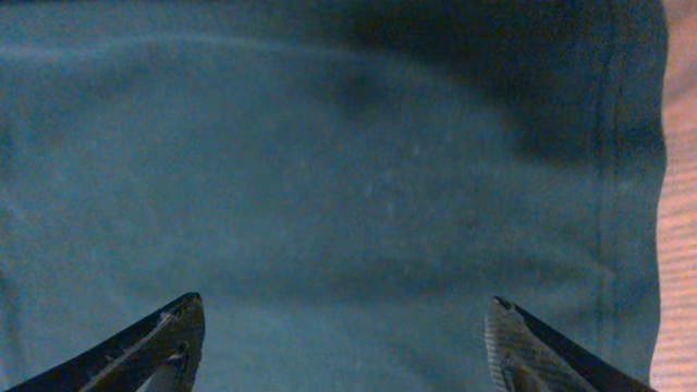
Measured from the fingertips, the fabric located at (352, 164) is 8 centimetres away.
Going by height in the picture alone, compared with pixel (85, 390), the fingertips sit higher.
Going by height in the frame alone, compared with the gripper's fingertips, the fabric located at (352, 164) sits higher.
